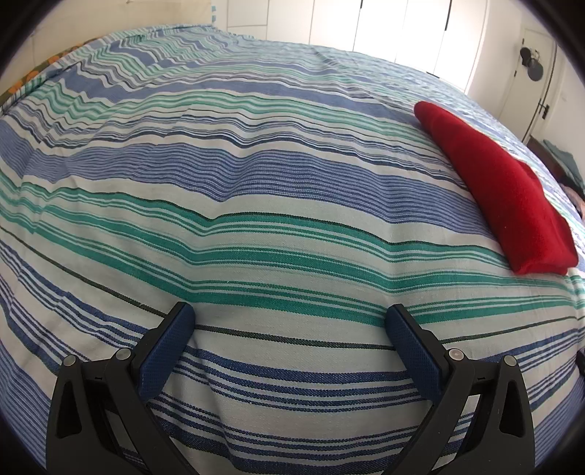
The distance from the camera to the surface at 301,266 comes out to 9.8 centimetres.
From the viewpoint of this photo, the surface at 115,190 is 12.9 centimetres away.
The distance of the striped bedspread at 238,205 from the surface at 180,253 is about 4.1 centimetres.
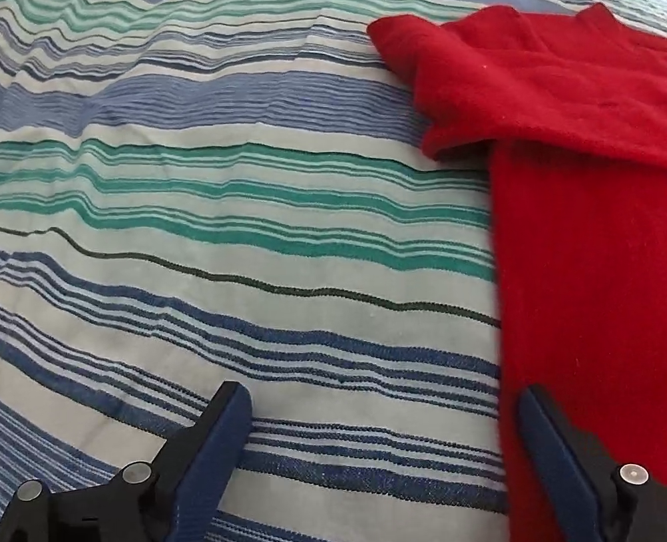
The distance from the camera to the surface at 283,523 comes out to 9.2 centimetres.
From the viewpoint of this photo, the red knitted sweater at 619,274 is 11.5 centimetres away.
The distance of the red knitted sweater at 619,274 from the surface at 154,493 is about 14.9 centimetres.
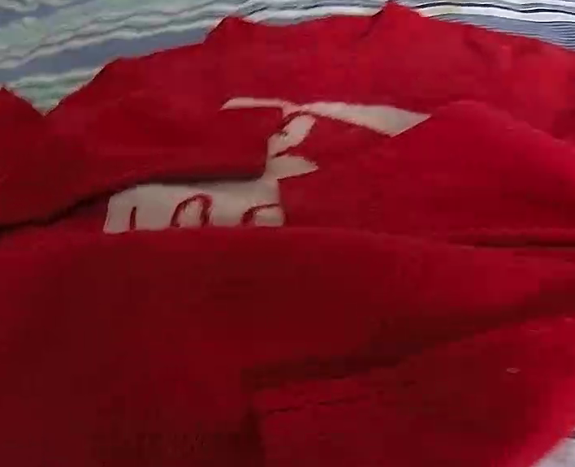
The distance from the camera to the red sweater at 134,362 comes out to 14.4 centimetres.
From the viewpoint of this photo, the white lettering at 191,210 is 20.5 centimetres away.
The distance of the red sweater at 134,362 from the white lettering at 191,210 is about 7.8 centimetres.
